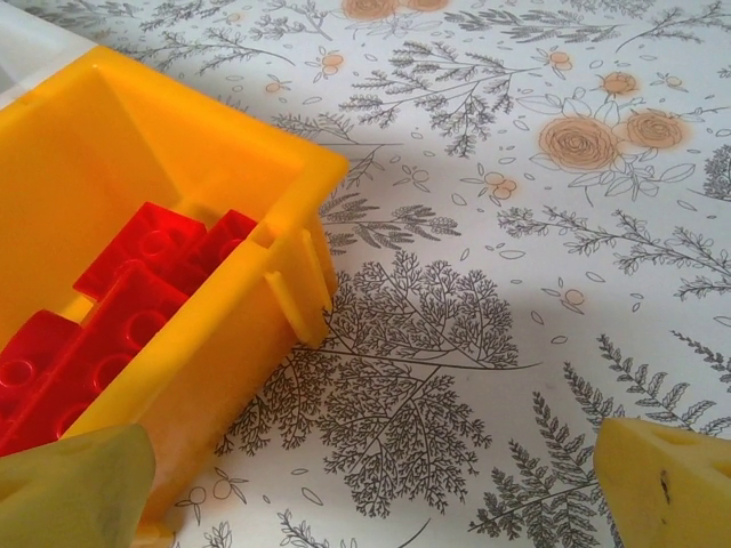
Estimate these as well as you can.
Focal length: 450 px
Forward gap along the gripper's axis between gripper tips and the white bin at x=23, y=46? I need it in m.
0.149m.
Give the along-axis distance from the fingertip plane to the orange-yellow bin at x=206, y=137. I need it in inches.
3.6in.
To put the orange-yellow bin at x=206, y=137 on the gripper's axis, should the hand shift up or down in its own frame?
Up.
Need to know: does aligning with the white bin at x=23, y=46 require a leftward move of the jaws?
Yes.
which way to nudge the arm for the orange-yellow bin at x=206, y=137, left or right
Left.
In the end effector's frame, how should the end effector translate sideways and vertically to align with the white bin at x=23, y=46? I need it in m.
0.151m to the left and 0.080m up.
